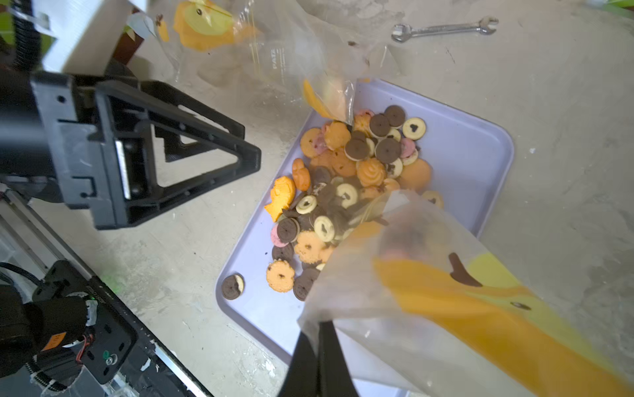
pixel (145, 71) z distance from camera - 437mm
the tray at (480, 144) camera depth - 300mm
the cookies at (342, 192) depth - 281mm
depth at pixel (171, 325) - 325mm
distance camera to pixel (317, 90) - 260mm
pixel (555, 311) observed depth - 252mm
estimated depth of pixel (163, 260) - 348mm
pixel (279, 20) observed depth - 267mm
